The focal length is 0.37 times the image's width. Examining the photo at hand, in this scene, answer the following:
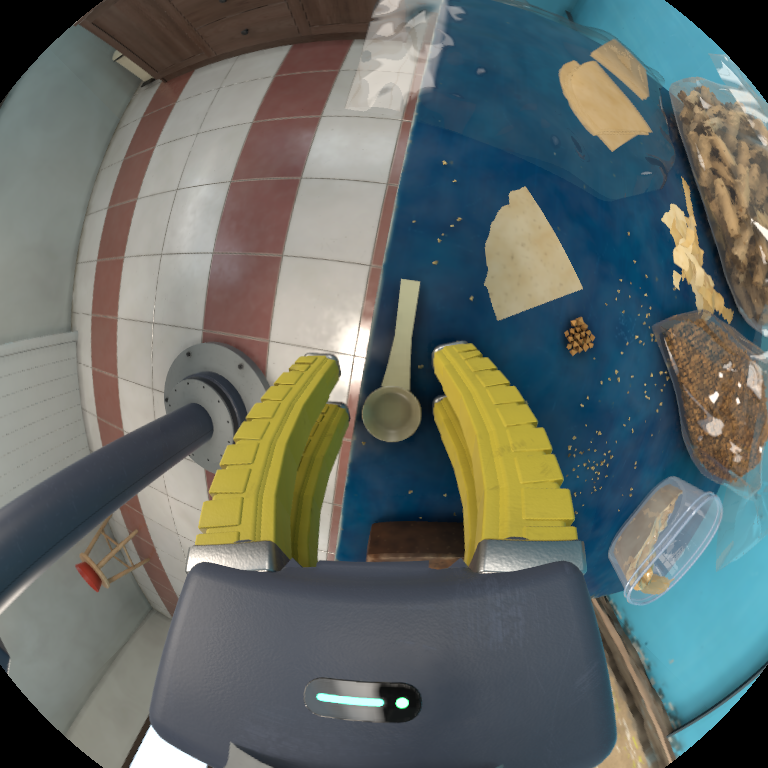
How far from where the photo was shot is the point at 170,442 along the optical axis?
63.3cm

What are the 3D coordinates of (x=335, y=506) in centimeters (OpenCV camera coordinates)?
(-19.1, 48.4, 105.1)

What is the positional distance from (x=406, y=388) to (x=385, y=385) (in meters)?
0.011

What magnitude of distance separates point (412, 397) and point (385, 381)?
0.66 inches

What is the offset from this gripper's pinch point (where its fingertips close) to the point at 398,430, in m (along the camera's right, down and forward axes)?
(0.006, 0.023, 0.014)

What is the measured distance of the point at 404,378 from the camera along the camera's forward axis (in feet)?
0.486

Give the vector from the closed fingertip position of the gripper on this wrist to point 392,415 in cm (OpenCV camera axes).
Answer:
(0.3, 1.5, 1.4)

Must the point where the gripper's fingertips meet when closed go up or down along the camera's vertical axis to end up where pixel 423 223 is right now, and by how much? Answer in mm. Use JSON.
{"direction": "up", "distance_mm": 90}

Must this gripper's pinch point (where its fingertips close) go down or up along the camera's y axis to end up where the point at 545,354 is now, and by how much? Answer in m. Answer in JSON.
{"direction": "up", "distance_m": 0.020}

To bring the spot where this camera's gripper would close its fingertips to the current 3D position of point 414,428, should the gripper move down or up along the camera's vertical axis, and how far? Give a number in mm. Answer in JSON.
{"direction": "down", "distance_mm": 21}

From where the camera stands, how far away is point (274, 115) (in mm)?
710

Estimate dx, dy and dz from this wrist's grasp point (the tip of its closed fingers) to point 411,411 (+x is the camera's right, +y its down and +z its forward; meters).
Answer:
(0.013, 0.012, 0.012)

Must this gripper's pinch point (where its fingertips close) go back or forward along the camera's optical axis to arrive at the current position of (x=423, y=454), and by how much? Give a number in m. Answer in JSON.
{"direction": "forward", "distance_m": 0.020}

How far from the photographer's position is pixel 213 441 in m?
0.863

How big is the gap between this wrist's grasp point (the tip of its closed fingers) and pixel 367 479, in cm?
6.3

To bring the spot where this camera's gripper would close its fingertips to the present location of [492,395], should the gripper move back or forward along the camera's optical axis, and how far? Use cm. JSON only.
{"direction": "back", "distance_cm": 5.1}

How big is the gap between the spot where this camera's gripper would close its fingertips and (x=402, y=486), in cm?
6.7

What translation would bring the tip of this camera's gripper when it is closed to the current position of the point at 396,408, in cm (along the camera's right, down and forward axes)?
(0.5, 1.1, 1.3)

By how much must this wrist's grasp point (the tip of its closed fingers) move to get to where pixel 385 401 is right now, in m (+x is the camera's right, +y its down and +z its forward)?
(-0.001, 0.007, 0.012)

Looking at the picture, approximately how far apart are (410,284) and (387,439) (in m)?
0.085
